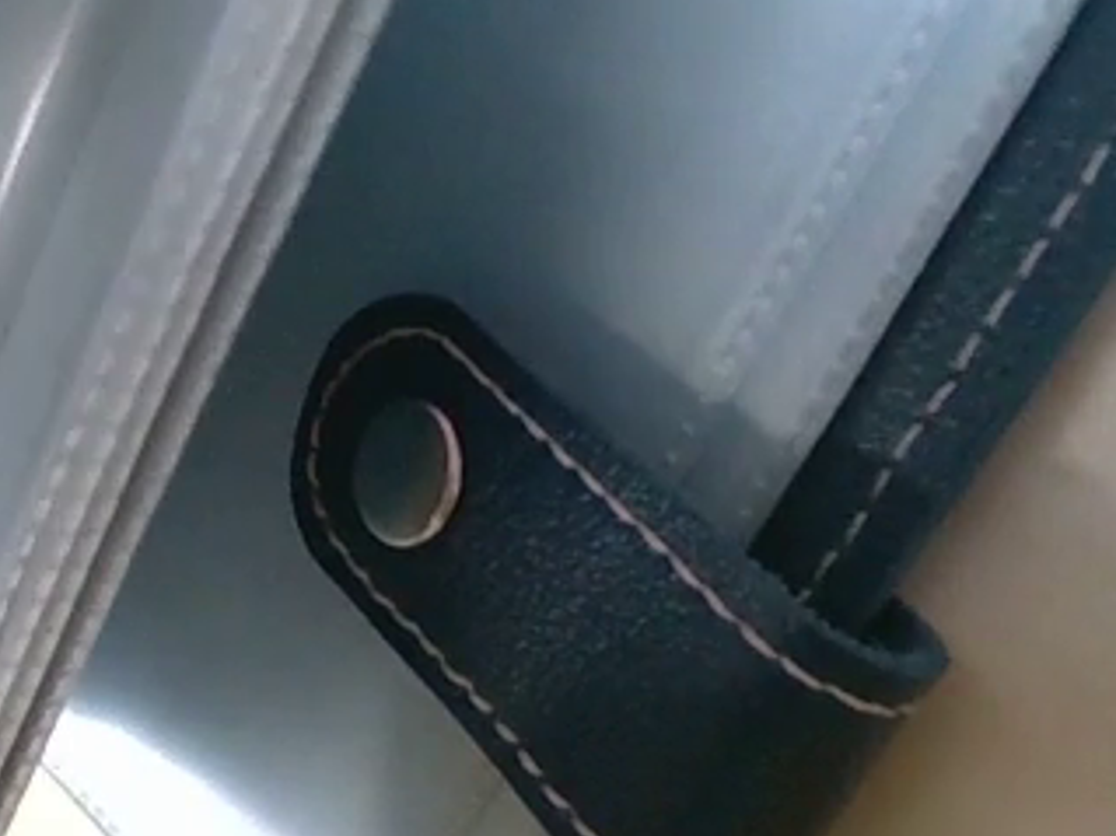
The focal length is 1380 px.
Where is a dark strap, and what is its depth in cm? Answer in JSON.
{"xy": [669, 708], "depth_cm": 8.0}
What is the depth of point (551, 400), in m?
0.09
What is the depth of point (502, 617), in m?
0.09
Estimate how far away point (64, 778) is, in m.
0.13
